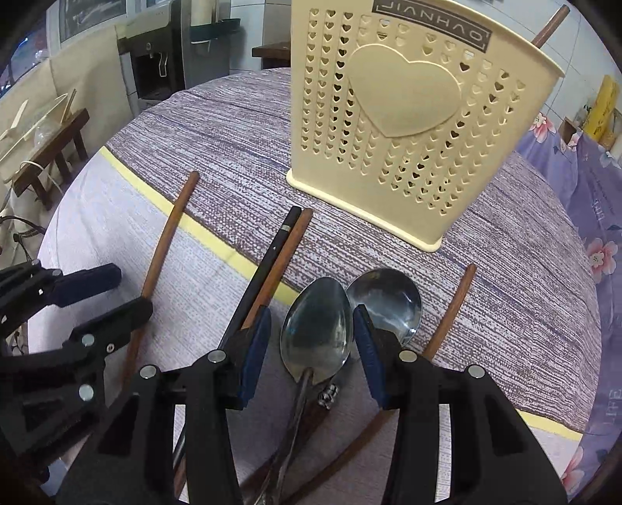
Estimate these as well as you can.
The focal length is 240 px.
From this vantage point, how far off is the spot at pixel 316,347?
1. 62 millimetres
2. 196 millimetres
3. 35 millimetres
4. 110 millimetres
4
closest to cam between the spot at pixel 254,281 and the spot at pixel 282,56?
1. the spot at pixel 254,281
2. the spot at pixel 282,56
1
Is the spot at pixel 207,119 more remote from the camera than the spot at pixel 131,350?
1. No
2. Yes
2
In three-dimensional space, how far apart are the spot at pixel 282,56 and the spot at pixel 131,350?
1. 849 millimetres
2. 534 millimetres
1
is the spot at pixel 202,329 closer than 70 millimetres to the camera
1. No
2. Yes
1
